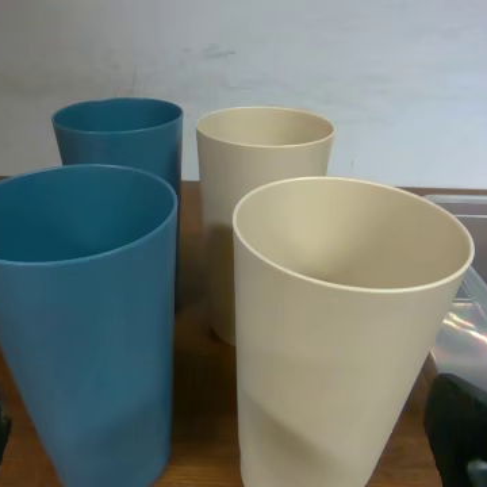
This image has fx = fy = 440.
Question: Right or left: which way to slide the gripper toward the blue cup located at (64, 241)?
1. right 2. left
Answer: 2.

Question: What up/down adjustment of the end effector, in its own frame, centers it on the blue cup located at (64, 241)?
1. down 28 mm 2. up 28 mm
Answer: 1.

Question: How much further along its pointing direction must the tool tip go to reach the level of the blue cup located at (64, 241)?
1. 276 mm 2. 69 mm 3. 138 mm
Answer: 3.

